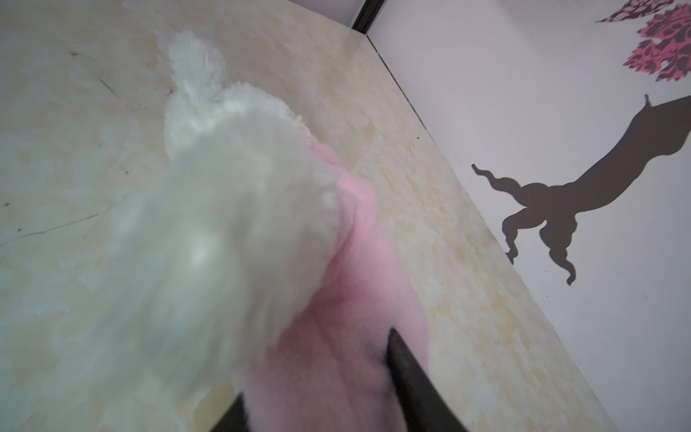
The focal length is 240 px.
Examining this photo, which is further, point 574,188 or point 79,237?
point 574,188

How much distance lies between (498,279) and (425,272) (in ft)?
0.57

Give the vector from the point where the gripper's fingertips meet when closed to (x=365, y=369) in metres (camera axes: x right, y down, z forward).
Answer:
(0.011, -0.001, -0.017)

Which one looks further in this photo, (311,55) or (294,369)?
(311,55)

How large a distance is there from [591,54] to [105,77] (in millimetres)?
629

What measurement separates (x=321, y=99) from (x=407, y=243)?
0.24 meters

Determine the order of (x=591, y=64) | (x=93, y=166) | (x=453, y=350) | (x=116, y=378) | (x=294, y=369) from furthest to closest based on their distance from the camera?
(x=591, y=64), (x=453, y=350), (x=93, y=166), (x=116, y=378), (x=294, y=369)

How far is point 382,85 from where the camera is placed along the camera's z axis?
523 millimetres

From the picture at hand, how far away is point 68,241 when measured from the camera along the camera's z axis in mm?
150

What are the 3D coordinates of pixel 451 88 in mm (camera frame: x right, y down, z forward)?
(251, -234, 521)

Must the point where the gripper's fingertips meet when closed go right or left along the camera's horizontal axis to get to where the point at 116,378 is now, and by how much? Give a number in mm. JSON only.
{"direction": "left", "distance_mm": 119}

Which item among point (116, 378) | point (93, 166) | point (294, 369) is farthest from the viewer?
point (93, 166)

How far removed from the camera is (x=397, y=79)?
0.61 m

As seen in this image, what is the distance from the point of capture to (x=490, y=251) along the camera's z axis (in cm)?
41.9

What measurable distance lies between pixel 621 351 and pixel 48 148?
0.73 m

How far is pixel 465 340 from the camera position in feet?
0.94

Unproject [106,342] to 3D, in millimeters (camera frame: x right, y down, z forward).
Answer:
(-130, 74, 138)

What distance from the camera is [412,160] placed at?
1.416 ft

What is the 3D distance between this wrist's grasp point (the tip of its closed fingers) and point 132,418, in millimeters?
126

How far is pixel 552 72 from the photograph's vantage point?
406 millimetres

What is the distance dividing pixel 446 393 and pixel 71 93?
410mm

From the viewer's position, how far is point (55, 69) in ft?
0.63

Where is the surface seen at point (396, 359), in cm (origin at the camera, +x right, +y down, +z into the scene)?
(1.9, 4.5, 7.5)

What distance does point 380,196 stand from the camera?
335 millimetres

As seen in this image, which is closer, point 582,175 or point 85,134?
point 85,134

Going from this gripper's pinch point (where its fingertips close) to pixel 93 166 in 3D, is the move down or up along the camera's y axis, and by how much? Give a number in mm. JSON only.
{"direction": "up", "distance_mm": 76}

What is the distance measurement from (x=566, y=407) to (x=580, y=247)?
8.98 inches
